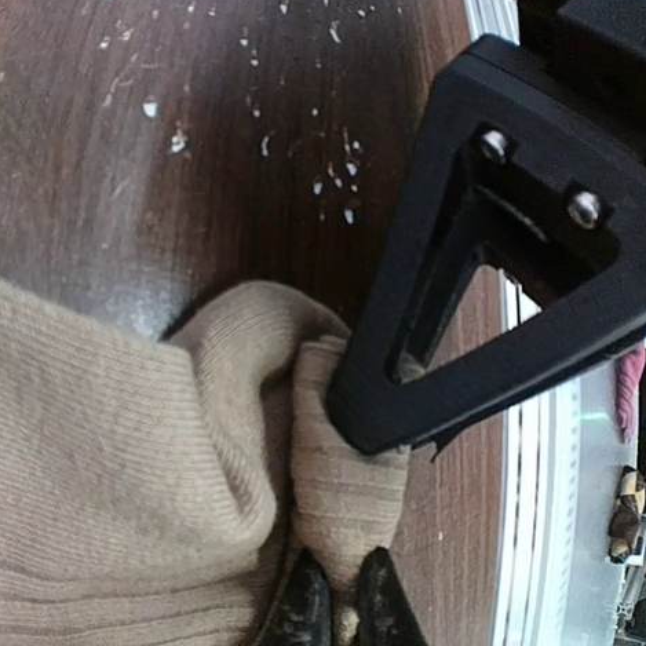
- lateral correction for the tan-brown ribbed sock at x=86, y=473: 3.9 centimetres left
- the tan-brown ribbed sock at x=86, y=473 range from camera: 6.1 centimetres
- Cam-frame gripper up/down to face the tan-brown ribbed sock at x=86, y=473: up
